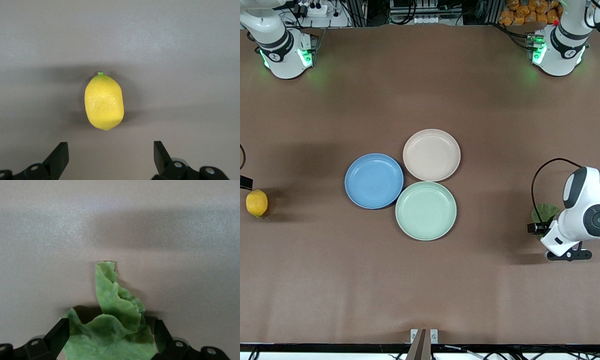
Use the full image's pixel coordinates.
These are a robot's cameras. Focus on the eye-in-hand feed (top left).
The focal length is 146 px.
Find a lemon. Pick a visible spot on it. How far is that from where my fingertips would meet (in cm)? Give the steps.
Where the fingertips would meet: at (111, 143), depth ≈ 16.4 cm
Lemon: at (103, 101), depth ≈ 20.7 cm
Forward = object depth - fingertip depth = 20.7 - 16.4 = 4.3 cm
Right of the fingertips ≈ -1.3 cm
Down from the fingertips ≈ -4.4 cm
Total distance = sqrt(forward^2 + right^2 + down^2) = sqrt(4.3^2 + (-1.3)^2 + (-4.4)^2) = 6.3 cm
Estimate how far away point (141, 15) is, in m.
0.230
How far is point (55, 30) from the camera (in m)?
0.233
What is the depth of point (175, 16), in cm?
23.1
